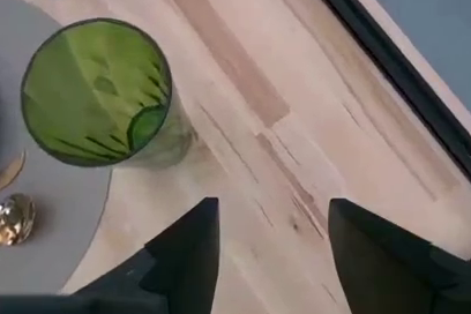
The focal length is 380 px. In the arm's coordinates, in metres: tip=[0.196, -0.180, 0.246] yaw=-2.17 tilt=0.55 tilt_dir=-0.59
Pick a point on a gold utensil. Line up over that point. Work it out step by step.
Gold utensil: pixel (7, 174)
Going straight down, the gripper lands at: (256, 221)
Error right in the picture ≈ -0.249 m
Error up in the picture ≈ 0.044 m
Picture right, in the arm's axes = (cos(yaw), sin(yaw)) = (cos(-2.17), sin(-2.17)) = (-0.564, -0.826)
Picture up, in the arm's axes = (-sin(yaw), cos(yaw)) = (0.826, -0.564)
Move = error right * picture right + error up * picture up = -0.249 * (-0.564, -0.826) + 0.044 * (0.826, -0.564) = (0.177, 0.181) m
New position = tip + move = (0.196, -0.180) + (0.177, 0.181) = (0.373, 0.001) m
Distance to move = sqrt(0.177^2 + 0.181^2) = 0.253 m
Lined up to begin with (within 0.02 m)? 0.253 >= 0.02, so no
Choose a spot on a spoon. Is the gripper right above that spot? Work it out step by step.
Spoon: pixel (15, 214)
Going straight down, the gripper lands at: (256, 221)
Error right in the picture ≈ -0.223 m
Error up in the picture ≈ 0.005 m
Picture right, in the arm's axes = (cos(yaw), sin(yaw)) = (cos(-2.17), sin(-2.17)) = (-0.564, -0.826)
Picture up, in the arm's axes = (-sin(yaw), cos(yaw)) = (0.826, -0.564)
Move = error right * picture right + error up * picture up = -0.223 * (-0.564, -0.826) + 0.005 * (0.826, -0.564) = (0.130, 0.181) m
New position = tip + move = (0.196, -0.180) + (0.130, 0.181) = (0.326, 0.001) m
Distance to move = sqrt(0.130^2 + 0.181^2) = 0.223 m
Lined up (within 0.02 m)? 0.223 >= 0.02, so no
